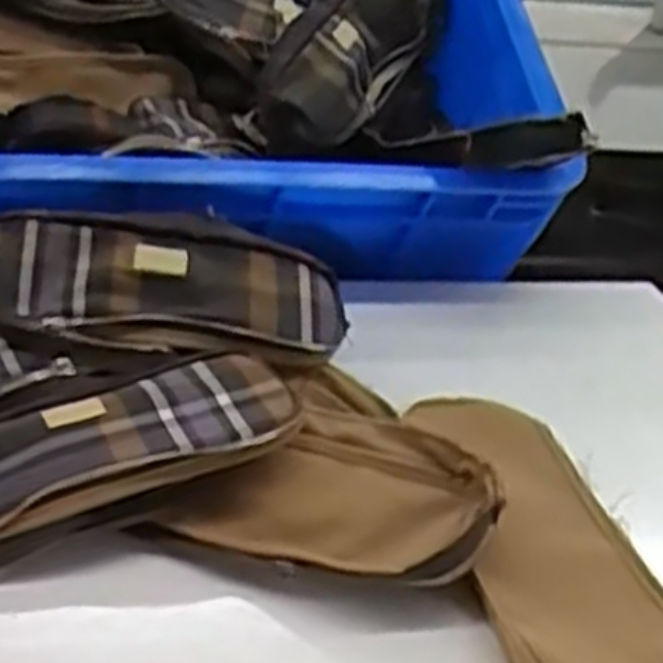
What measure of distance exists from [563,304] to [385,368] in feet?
0.478

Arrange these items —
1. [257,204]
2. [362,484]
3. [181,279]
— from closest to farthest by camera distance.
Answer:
[362,484]
[181,279]
[257,204]

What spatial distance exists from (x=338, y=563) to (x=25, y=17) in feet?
1.562

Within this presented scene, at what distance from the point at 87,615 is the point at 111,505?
1.76 inches

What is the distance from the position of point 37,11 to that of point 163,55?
0.333 ft

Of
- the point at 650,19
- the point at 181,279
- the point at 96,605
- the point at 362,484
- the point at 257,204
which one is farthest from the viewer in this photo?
the point at 650,19

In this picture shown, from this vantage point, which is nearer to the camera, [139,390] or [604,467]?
[139,390]

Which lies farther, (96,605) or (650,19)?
(650,19)

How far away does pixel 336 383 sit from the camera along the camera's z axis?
1.712ft

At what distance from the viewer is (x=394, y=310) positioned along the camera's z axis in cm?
64.8

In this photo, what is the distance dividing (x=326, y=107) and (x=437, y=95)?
0.135m

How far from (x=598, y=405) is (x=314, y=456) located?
0.194m

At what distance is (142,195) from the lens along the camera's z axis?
586mm

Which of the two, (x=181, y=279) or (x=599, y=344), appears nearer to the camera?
(x=181, y=279)

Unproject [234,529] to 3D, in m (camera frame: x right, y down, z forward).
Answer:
(-0.040, 0.082, 0.442)

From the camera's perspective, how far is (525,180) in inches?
25.15

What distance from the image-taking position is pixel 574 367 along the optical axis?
0.624 meters

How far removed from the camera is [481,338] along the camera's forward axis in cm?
63.7

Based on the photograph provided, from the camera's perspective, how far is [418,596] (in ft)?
1.420

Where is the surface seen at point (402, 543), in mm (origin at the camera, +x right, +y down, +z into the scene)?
(29, 87, 448)

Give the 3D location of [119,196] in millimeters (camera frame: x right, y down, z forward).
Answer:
(-114, -73, 583)

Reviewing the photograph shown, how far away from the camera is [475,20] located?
2.472 ft

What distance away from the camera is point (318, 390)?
0.511 meters
